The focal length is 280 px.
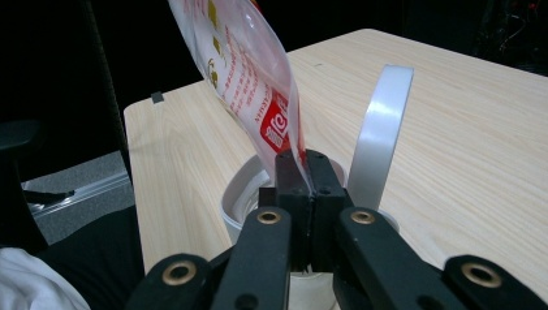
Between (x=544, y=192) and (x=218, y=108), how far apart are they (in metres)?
0.433

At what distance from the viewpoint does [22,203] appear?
16.94 inches

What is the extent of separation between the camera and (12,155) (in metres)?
0.365

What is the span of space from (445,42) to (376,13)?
0.366 m

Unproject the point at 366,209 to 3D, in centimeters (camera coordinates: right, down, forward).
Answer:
(2.4, 1.4, 7.4)

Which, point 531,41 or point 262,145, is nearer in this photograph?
point 262,145

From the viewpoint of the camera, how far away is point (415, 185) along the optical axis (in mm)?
296

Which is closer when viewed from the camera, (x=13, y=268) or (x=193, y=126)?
(x=13, y=268)

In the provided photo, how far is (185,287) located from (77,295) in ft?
1.169

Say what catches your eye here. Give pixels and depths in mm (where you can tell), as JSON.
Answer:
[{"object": "white round container", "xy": [242, 206]}, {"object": "pale wooden table", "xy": [469, 123], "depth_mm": 361}]

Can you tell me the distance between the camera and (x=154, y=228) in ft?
0.992

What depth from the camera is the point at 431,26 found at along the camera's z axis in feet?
4.524

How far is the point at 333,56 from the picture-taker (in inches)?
23.07

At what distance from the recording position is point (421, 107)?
0.403 meters

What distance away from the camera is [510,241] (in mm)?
236

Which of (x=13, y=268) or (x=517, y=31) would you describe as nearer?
(x=13, y=268)

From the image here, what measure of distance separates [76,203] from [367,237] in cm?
150.5

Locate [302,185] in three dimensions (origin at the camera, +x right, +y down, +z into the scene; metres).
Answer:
(0.009, 0.009, 0.085)
